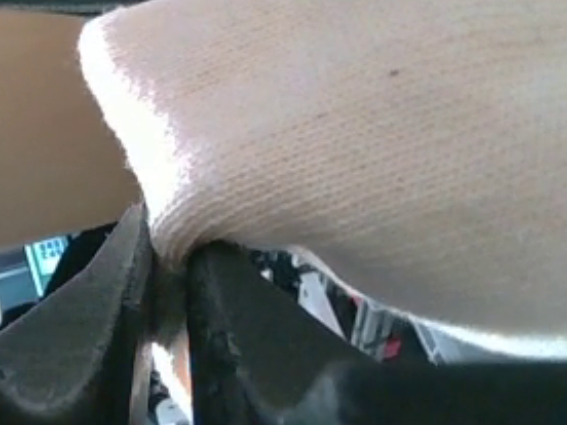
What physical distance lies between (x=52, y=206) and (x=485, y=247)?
48.83 inches

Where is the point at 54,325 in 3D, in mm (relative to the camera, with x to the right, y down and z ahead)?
(-25, 12, 87)

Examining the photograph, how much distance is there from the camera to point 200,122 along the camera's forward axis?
0.120 metres

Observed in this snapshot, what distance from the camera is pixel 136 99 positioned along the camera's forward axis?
4.98 inches

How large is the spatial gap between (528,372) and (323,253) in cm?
9.0

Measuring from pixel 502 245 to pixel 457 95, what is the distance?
0.023 m

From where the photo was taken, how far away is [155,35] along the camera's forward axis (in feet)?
0.430

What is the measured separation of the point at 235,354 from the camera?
0.080m

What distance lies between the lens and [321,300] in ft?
3.405

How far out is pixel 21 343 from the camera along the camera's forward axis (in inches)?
3.20

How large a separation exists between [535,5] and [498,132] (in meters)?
0.024

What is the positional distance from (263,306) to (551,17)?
0.071 metres

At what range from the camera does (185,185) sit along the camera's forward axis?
0.383ft

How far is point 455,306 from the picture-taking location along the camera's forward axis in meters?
0.132

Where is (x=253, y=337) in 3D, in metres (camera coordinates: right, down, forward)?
(-0.003, 0.013, 0.085)

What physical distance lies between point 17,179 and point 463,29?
1.174 meters

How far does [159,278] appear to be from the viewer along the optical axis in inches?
4.69

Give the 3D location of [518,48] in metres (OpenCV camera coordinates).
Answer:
(0.036, -0.026, 0.128)
